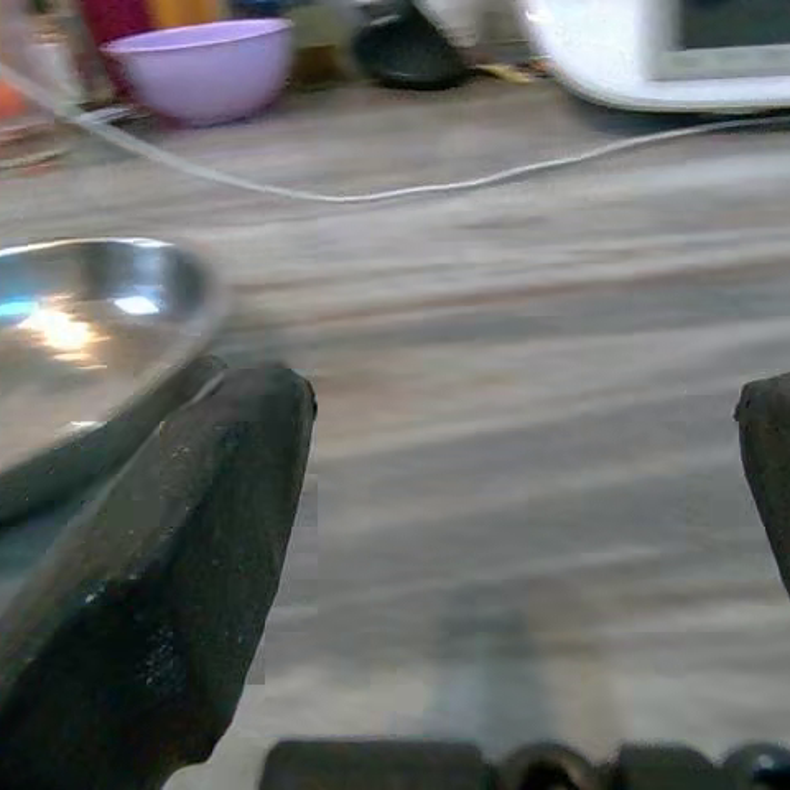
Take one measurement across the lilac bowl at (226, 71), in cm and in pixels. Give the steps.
Real size: about 12.7 cm
Opposite edges: (131, 84), (290, 63)
Size in the image = sqrt((290 - 131)^2 + (84 - 63)^2) = 160 px
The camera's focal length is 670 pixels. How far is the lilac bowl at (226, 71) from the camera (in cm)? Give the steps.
Distance = focal length * real size / size in the image = 670 * 12.7 / 160 = 53.2 cm
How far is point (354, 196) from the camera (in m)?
0.35
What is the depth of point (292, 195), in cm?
35.9
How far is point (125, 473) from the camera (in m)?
0.07
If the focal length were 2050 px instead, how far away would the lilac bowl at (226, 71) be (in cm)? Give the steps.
Distance = focal length * real size / size in the image = 2050 * 12.7 / 160 = 162.7 cm
